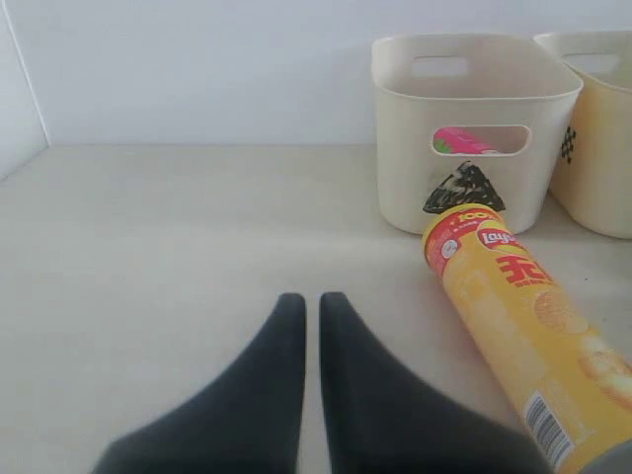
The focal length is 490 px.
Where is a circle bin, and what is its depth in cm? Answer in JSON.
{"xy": [497, 83], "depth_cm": 57.5}
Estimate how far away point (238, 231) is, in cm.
49.2
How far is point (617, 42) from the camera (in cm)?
56.6
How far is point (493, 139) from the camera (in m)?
0.424
